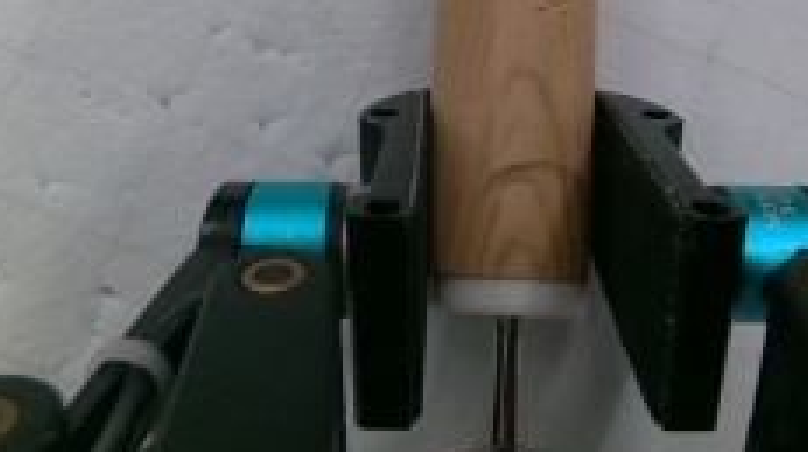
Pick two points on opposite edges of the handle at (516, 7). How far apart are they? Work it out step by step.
Physical size ≈ 1.7 cm
Edge pixels: (444, 6), (594, 10)
Apparent size = √((594 - 444)² + (10 - 6)²) = 150 px
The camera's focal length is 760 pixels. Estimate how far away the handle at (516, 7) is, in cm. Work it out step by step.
Depth = focal length × physical size / apparent size = 760 × 1.7 / 150 = 8.6 cm
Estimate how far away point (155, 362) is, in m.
0.06
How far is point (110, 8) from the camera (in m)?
0.11
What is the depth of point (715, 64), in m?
0.12
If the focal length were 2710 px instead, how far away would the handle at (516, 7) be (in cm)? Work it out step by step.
Depth = focal length × physical size / apparent size = 2710 × 1.7 / 150 = 30.7 cm
